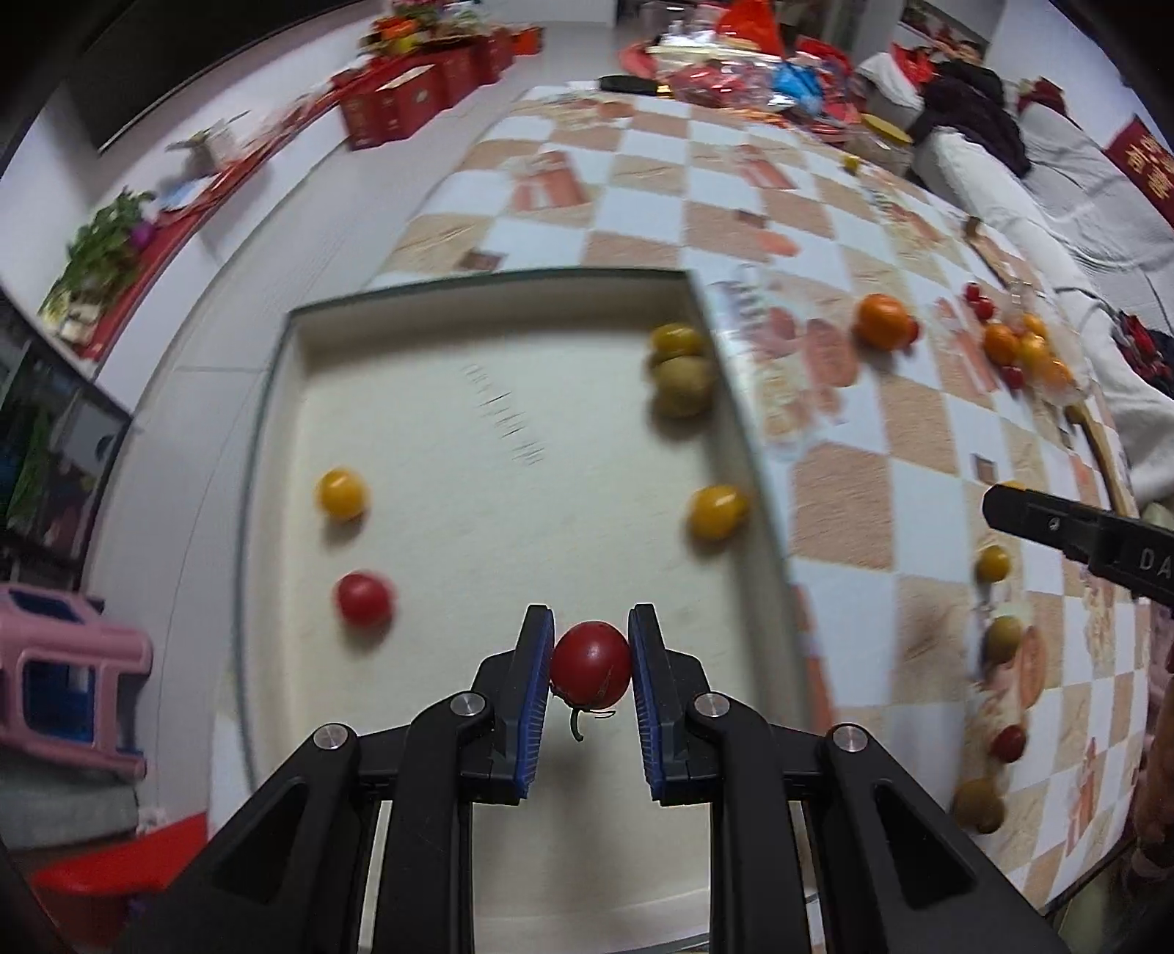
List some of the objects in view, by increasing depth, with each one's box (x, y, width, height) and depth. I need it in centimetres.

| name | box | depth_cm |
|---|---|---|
| yellow cherry tomato | [317, 467, 51, 55] | 16.3 |
| yellow cherry tomato | [688, 484, 61, 58] | 17.4 |
| green-brown round fruit | [653, 356, 62, 62] | 18.9 |
| white rectangular tray | [238, 270, 570, 684] | 19.4 |
| yellow cherry tomato | [650, 323, 55, 39] | 20.2 |

